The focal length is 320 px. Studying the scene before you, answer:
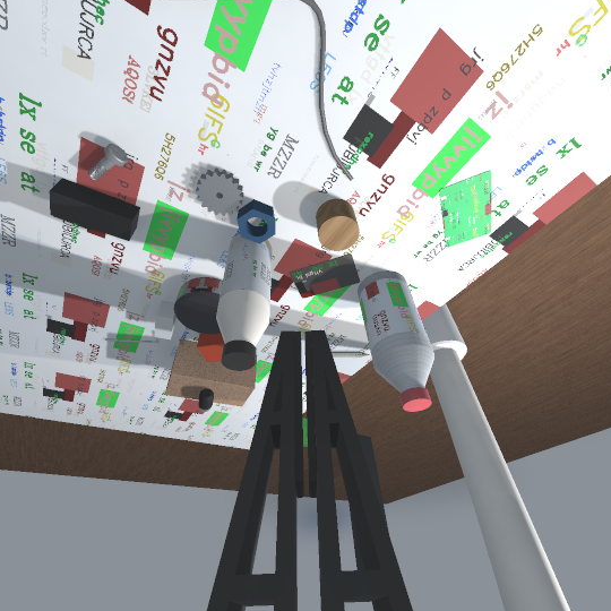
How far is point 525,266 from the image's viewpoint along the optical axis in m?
1.630

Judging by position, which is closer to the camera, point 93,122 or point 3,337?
point 93,122

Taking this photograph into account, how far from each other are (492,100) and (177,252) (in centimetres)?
36.5

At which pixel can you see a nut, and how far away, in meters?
[252, 230], 0.364 meters

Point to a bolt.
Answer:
(109, 161)

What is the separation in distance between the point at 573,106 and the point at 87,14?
413mm

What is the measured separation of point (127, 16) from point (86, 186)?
15.9 centimetres

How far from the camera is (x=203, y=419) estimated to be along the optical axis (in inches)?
29.02

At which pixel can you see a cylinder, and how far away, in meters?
(336, 225), 0.335 meters

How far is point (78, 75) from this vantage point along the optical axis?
0.855 ft

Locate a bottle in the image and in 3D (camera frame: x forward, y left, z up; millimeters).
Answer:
(244, 301), at (300, 57, 4)

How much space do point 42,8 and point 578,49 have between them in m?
0.418

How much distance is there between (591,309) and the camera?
1.913m

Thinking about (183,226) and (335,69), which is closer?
(335,69)

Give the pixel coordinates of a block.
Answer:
(93, 209)

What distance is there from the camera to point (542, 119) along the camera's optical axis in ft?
0.989

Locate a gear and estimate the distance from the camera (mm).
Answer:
(216, 186), 323 mm

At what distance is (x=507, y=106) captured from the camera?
0.292m

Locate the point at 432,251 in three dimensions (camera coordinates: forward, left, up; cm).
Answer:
(41.2, -16.4, 7.0)

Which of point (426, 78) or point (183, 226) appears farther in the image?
point (183, 226)

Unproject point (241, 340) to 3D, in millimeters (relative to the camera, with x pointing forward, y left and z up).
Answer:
(286, 57, -31)

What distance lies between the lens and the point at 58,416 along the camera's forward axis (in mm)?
693

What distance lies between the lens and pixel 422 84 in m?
0.276
